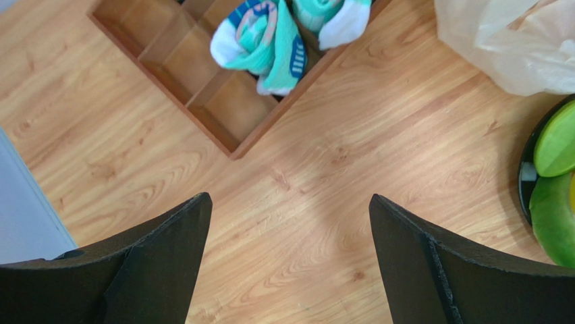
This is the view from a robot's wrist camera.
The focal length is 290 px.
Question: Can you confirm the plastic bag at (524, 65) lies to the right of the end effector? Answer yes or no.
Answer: yes

